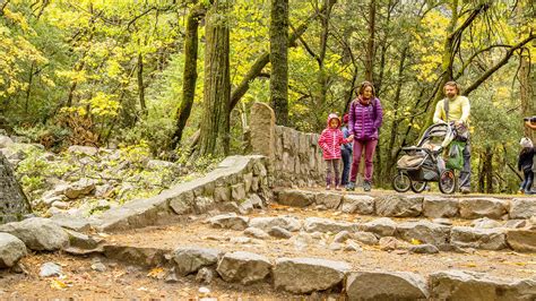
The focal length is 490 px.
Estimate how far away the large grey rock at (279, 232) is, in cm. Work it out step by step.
Edge pixels: (269, 229), (291, 236)
True size ≈ 25.1 cm
Apparent size = √((291 − 269)² + (236 − 229)²) = 23 px
Distance = focal length × true size ÷ apparent size = 490 × 25.1 ÷ 23 = 534.7 cm
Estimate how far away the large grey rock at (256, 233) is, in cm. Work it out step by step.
Edge pixels: (244, 229), (269, 237)
True size ≈ 27.6 cm
Apparent size = √((269 − 244)² + (237 − 229)²) = 26 px
Distance = focal length × true size ÷ apparent size = 490 × 27.6 ÷ 26 = 520.2 cm
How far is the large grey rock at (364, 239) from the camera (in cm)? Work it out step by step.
Edge pixels: (351, 234), (378, 240)
True size ≈ 28.7 cm
Apparent size = √((378 − 351)² + (240 − 234)²) = 28 px
Distance = focal length × true size ÷ apparent size = 490 × 28.7 ÷ 28 = 502.2 cm
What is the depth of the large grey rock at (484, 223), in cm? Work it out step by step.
Edge pixels: (471, 223), (502, 224)
True size ≈ 39.0 cm
Apparent size = √((502 − 471)² + (224 − 223)²) = 31 px
Distance = focal length × true size ÷ apparent size = 490 × 39.0 ÷ 31 = 616.5 cm
